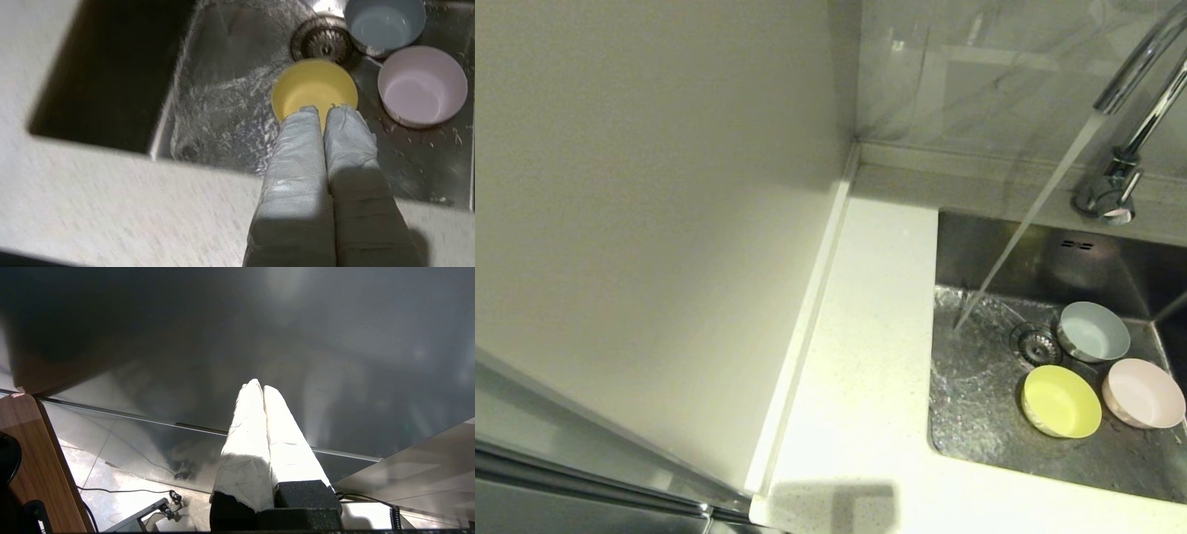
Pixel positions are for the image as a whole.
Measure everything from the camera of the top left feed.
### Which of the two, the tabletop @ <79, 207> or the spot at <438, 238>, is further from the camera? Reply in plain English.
Between the tabletop @ <79, 207> and the spot at <438, 238>, the one lying at greater depth is the tabletop @ <79, 207>.

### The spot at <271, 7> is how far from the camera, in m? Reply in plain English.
The spot at <271, 7> sits 0.644 m from the camera.

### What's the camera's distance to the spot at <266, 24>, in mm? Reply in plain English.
Measured from the camera, the spot at <266, 24> is 636 mm away.

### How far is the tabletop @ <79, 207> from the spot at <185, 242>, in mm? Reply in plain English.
The 3D distance between the tabletop @ <79, 207> and the spot at <185, 242> comes to 98 mm.

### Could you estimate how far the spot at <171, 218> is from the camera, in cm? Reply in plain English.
Relative to the camera, the spot at <171, 218> sits at a depth of 32.0 cm.

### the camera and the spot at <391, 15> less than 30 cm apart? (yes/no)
no

